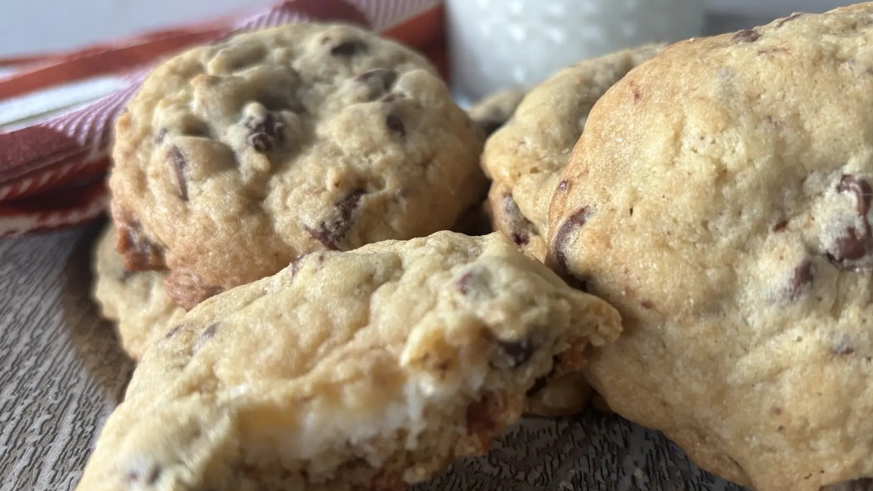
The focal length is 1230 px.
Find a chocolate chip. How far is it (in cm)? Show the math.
Position in the image: (853, 235)
Edge pixels: (850, 260), (859, 177)
Span in the image = √((859 − 850)² + (260 − 177)²) = 83 px
Real span ≈ 1.2 cm
Distance from the camera = focal length × real span ÷ span in the image = 1230 × 1.2 ÷ 83 = 17.8 cm
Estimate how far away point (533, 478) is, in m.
0.21
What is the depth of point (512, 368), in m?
0.17
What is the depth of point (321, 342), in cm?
17.7
